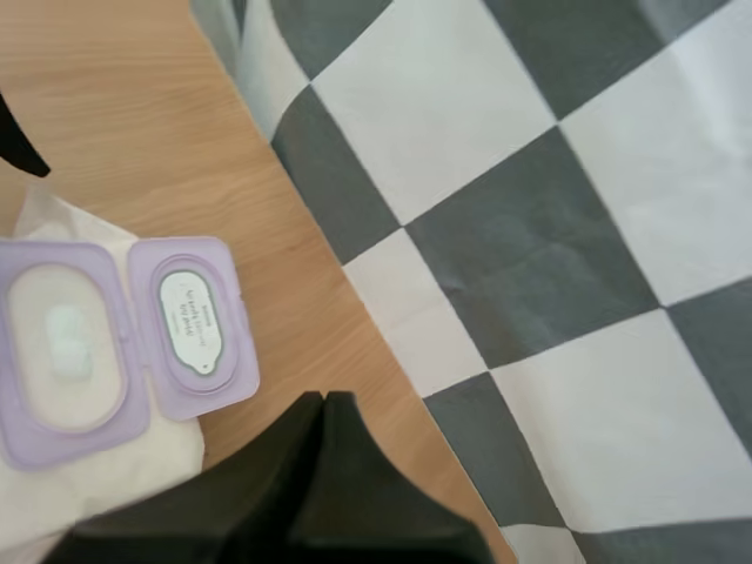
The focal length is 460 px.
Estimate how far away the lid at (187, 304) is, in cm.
28.8
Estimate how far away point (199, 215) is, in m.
0.386
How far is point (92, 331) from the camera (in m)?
0.241
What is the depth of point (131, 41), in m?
0.405
